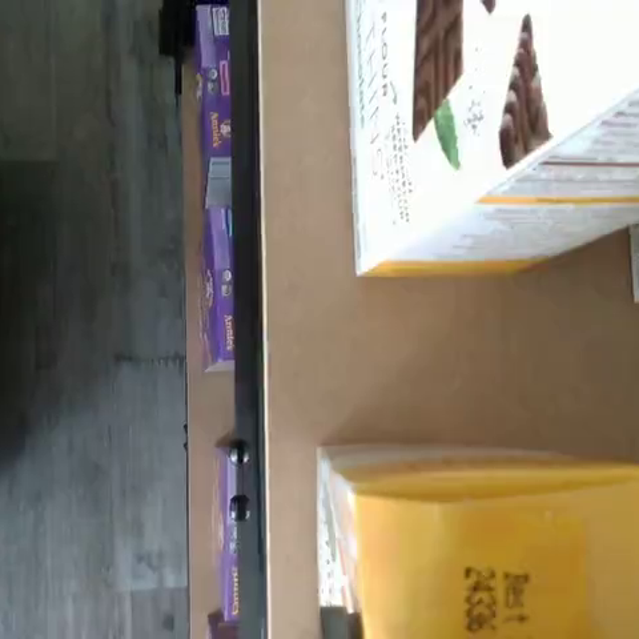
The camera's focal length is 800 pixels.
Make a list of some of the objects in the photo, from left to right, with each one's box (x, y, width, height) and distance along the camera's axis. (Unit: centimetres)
- purple box: [196, 5, 36, 203], 72.4 cm
- purple box: [201, 208, 33, 163], 71.4 cm
- purple box: [216, 447, 24, 175], 69.9 cm

